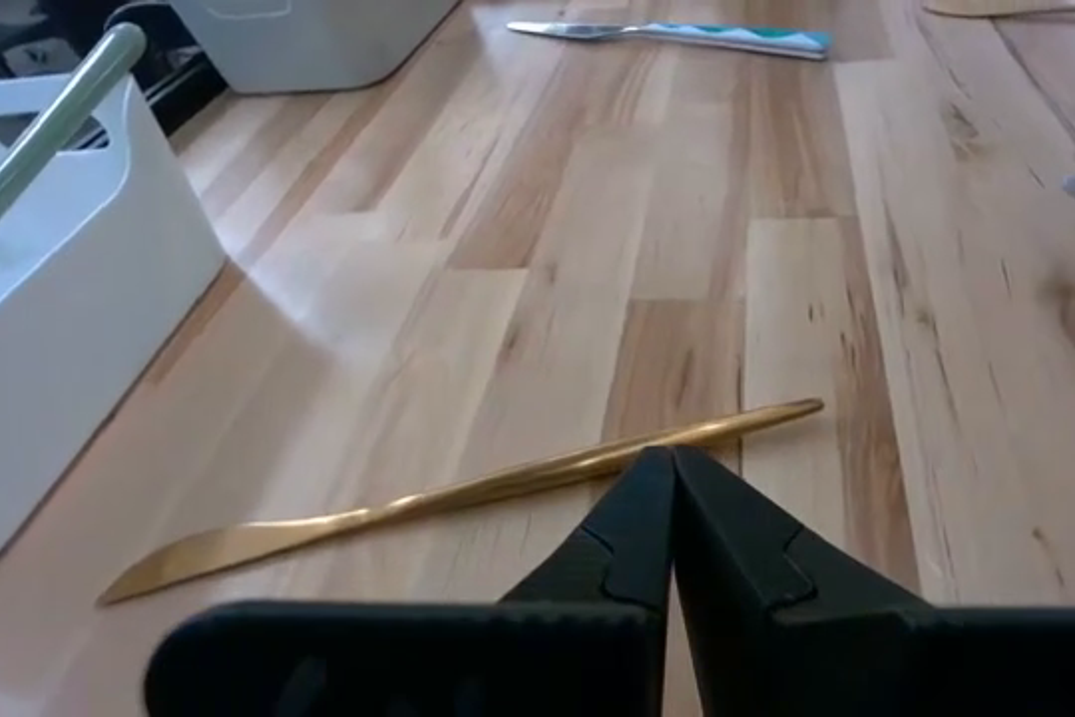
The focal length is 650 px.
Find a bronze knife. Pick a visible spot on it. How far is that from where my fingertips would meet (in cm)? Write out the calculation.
Where the fingertips would meet: pixel (677, 476), depth ≈ 11.0 cm
Bronze knife: pixel (474, 494), depth ≈ 19.3 cm
Forward = object depth − fingertip depth = 19.3 − 11.0 = 8.3 cm
Right of the fingertips ≈ -5.3 cm
Down from the fingertips ≈ 2.0 cm
Total distance = √(forward² + right² + down²) = √(8.3² + (-5.3)² + 2.0²) = 10.0 cm
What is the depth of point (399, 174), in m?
0.336
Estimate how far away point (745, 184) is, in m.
0.286
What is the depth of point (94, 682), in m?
0.169
